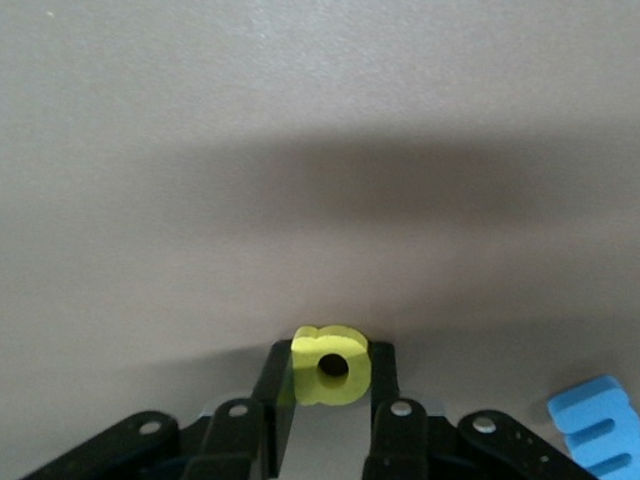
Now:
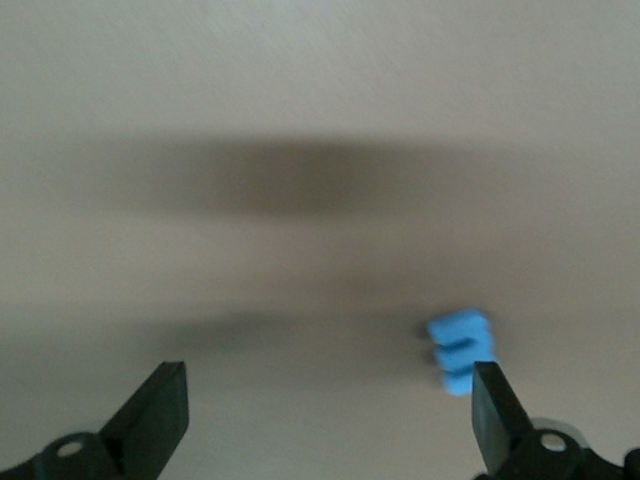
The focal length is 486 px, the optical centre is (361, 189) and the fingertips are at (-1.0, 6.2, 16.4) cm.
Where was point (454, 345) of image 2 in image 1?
[588, 431]
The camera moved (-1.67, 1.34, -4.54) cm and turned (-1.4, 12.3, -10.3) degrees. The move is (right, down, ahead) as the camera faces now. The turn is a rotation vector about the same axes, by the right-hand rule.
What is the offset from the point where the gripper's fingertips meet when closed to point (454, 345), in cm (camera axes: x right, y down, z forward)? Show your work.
Match in image 1: (588, 431)
Lens distortion: small
Corrected for the turn = (588, 431) rotated by (1.4, -12.3, 10.3) degrees = (428, 427)
Parallax in y = 427 - 345 = 82 px
Pixels from centre = 427 - 189 = 238 px
Depth = (focal length × move down - pixels from centre × move ahead) / parallax = (486 × 1.34 - 238 × (-4.54)) / 82 = (651.24 - (-1080.52)) / 82 = 1731.76 / 82 = 21.1 cm
Right of the camera = (x - centre x) × depth / focal length = (454 - 361) × 21.1 / 486 = 4.0 cm
Down from the camera = (y - centre y) × depth / focal length = (345 - 189) × 21.1 / 486 = 6.8 cm
From the fingertips = (right, down, depth) - fingertips = (4.0, 6.8, 21.1) - (-1.0, 6.2, 16.4) = (5.0, 0.6, 4.7) cm
If I closed now, would that point be between the fingertips? no
